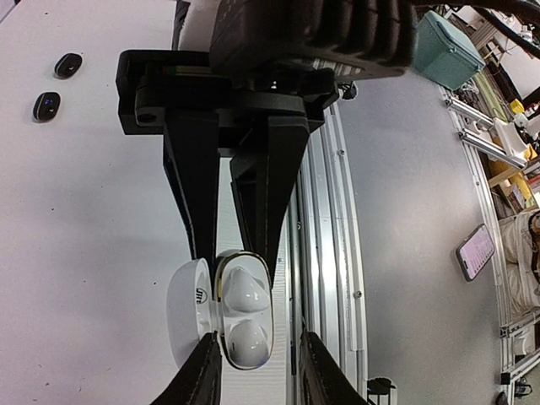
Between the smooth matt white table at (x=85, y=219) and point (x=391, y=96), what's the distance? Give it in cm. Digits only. 68.2
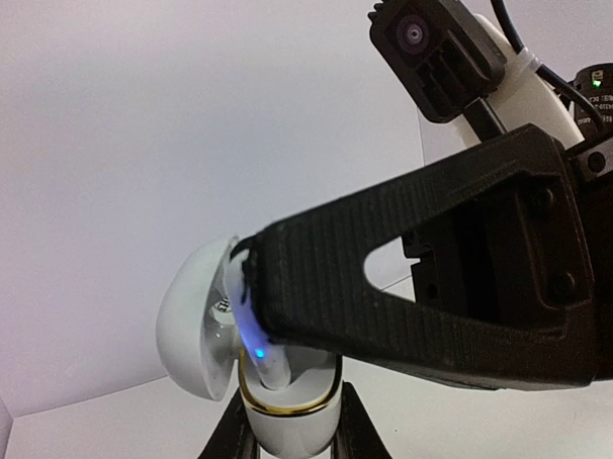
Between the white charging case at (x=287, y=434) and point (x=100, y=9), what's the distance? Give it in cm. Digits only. 67.2
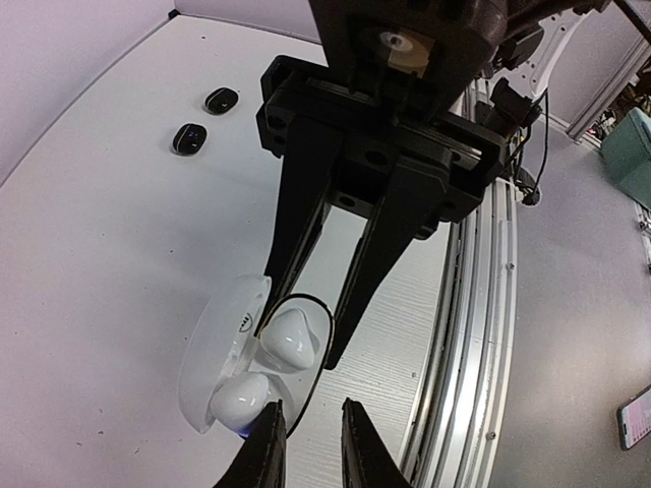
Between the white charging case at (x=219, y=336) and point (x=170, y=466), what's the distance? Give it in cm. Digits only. 32.3
